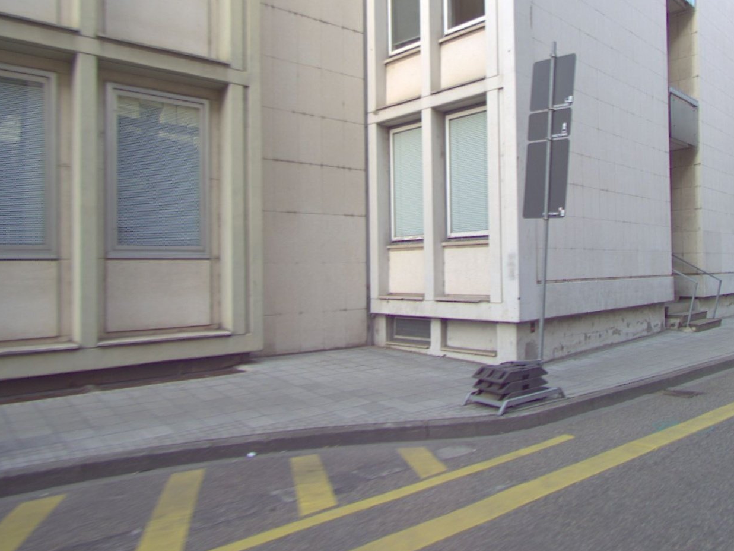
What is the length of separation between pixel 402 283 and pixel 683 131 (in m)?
7.56

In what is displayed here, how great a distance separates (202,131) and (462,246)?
4.25 m

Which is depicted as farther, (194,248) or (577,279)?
(577,279)

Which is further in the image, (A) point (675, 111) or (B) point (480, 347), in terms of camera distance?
(A) point (675, 111)

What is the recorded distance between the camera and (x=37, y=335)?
731cm

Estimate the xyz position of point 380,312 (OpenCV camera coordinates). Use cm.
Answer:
(25, 63, 1049)

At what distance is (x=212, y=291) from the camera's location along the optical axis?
8624 mm

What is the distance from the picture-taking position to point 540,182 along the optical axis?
6.98 metres

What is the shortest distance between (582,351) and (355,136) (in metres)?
5.20

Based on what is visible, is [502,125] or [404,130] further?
[404,130]

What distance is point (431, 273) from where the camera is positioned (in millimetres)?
9457

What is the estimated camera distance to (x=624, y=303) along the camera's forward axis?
1043 centimetres

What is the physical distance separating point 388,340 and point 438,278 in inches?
62.3

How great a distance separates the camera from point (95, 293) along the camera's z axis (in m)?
7.43

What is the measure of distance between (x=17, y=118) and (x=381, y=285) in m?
5.85

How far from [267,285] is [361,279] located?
5.96ft

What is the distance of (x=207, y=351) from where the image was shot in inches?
324

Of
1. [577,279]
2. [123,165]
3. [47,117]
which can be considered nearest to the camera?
[47,117]

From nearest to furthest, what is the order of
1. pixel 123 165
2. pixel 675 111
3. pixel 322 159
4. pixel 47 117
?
pixel 47 117
pixel 123 165
pixel 322 159
pixel 675 111

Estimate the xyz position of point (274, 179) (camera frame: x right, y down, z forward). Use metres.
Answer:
(-1.47, -1.49, 9.44)

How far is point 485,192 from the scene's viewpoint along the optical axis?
9034 mm

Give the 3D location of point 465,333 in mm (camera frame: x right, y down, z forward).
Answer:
(1559, 890, 9305)

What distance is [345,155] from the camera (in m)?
10.2
